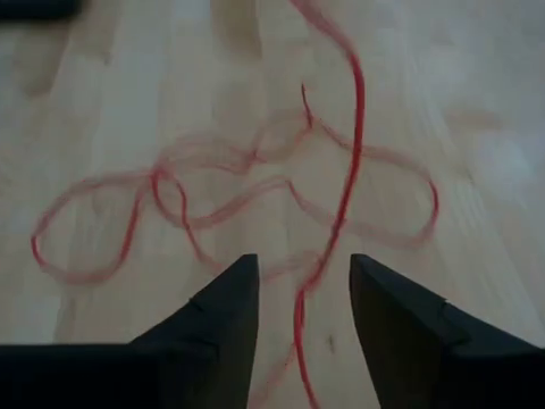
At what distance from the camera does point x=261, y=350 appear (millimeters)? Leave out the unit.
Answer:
190
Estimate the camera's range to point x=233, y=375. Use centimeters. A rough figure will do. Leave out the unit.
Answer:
7
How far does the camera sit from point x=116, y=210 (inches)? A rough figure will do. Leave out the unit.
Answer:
9
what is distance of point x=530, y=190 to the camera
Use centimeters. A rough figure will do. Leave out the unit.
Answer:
25
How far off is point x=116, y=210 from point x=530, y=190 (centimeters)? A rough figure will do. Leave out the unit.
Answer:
27
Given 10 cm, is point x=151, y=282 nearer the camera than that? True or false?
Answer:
false
